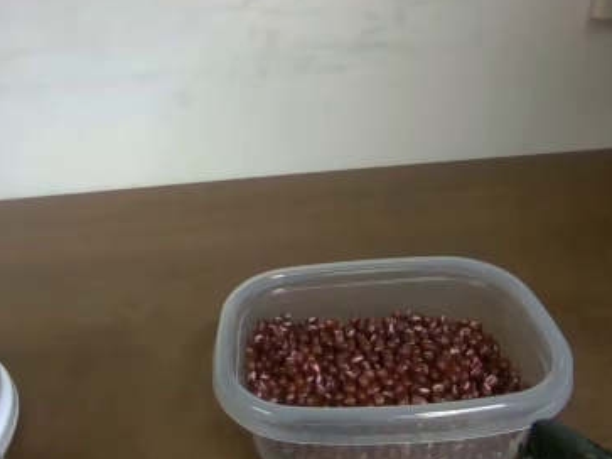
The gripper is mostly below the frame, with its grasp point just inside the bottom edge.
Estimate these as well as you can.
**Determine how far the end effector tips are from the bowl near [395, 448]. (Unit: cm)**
16.1

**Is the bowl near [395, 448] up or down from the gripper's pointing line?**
down

